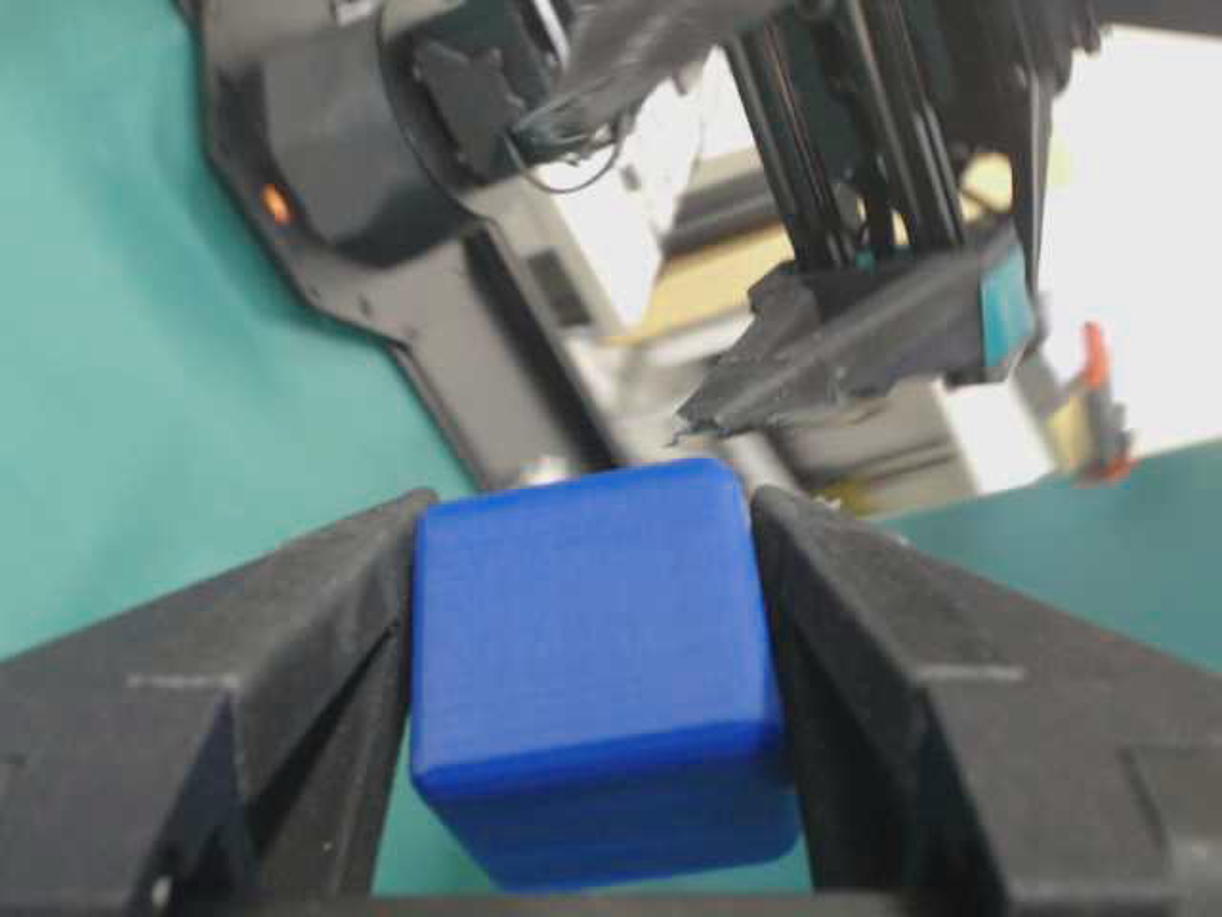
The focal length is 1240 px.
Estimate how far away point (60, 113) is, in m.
0.50
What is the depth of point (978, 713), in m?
0.09
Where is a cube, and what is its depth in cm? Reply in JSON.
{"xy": [590, 669], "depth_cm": 12.3}
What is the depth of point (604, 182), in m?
0.98
